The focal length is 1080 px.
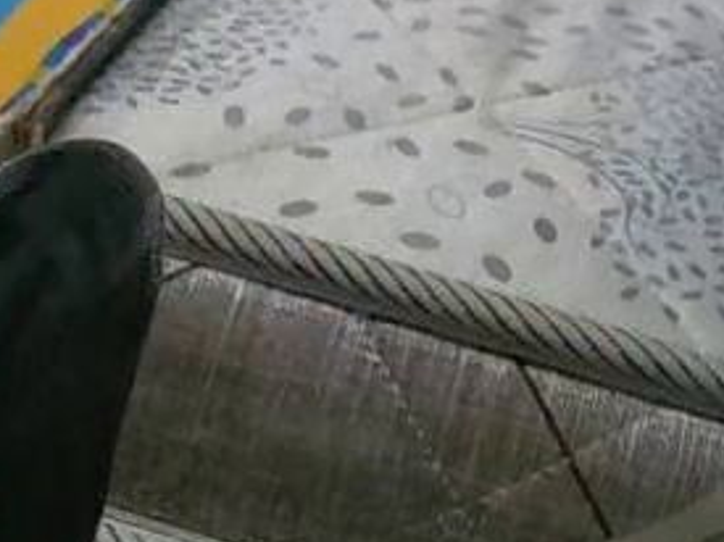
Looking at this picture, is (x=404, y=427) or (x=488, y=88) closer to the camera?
(x=404, y=427)

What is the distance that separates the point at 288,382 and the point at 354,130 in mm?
70

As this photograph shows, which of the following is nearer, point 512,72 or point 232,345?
point 232,345

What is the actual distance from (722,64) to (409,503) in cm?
16.6

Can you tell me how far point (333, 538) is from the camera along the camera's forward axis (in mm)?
243

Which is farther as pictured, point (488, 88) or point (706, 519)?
point (488, 88)

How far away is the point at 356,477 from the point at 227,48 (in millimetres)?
120

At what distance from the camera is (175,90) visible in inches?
10.64

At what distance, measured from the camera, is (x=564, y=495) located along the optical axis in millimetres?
225

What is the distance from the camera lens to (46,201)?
8.4 centimetres

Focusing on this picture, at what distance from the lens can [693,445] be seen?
0.219 m

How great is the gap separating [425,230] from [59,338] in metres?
0.174

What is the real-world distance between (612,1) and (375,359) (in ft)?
0.536

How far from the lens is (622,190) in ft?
0.862

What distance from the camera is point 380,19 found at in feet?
1.007

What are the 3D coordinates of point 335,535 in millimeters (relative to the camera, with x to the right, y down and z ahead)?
(-5, 57, 243)

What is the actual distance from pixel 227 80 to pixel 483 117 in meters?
0.067

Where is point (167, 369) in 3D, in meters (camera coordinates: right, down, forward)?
(-0.041, 0.021, 0.237)

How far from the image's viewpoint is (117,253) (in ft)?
0.290

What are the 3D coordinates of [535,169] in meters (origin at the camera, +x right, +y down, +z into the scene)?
(0.043, -0.025, 0.264)

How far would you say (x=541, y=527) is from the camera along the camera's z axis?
0.229 metres
